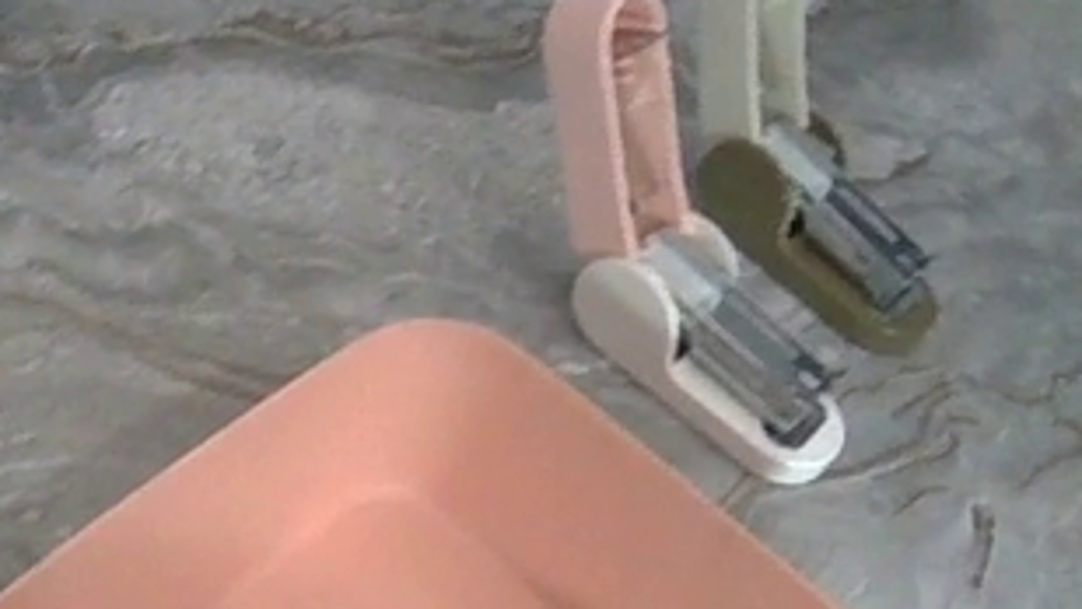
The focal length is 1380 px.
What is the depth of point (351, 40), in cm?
35.2
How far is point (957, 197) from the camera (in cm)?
37.1
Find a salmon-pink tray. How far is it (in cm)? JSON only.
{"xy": [432, 533], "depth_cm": 27.0}
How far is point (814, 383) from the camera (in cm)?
29.6
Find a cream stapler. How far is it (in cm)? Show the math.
Position in the image: (660, 299)
Edges: (550, 11), (764, 479)
Size in pixels = √((764 − 550)² + (479 − 11)²) = 515 px
Real size ≈ 10.8 cm
Depth = focal length × real size / size in pixels = 1380 × 10.8 / 515 = 28.9 cm
